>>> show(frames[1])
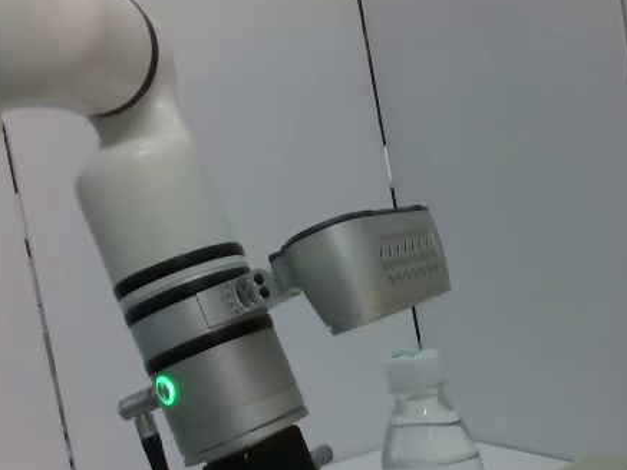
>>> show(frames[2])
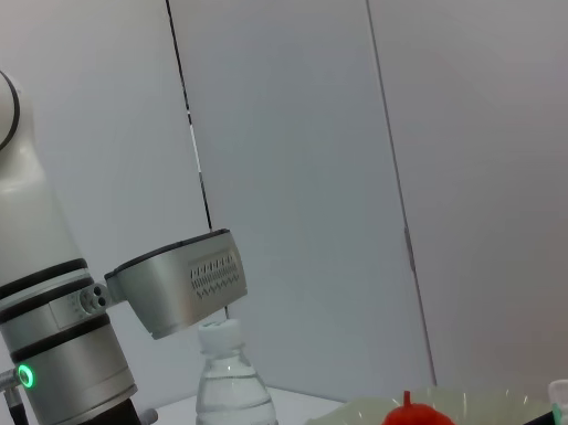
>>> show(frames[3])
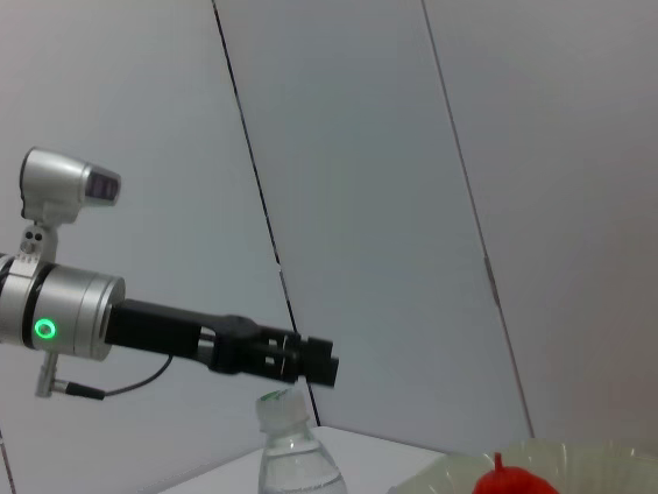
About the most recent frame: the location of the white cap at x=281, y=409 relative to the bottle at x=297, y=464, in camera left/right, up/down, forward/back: 1 cm to the left, 3 cm up and 0 cm back
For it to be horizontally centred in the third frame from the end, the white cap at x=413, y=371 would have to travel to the left.
